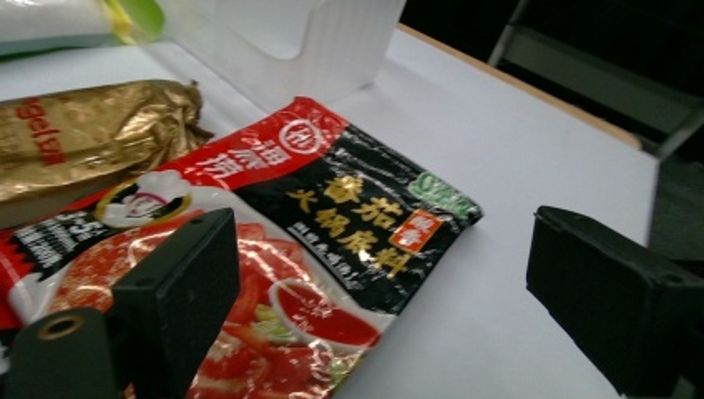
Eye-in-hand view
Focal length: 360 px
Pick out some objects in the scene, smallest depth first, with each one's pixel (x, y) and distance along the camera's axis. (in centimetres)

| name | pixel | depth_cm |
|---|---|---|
| gold foil snack package | [57, 150] | 18.0 |
| red hotpot seasoning packet | [337, 230] | 19.3 |
| white plastic bin | [308, 70] | 26.0 |

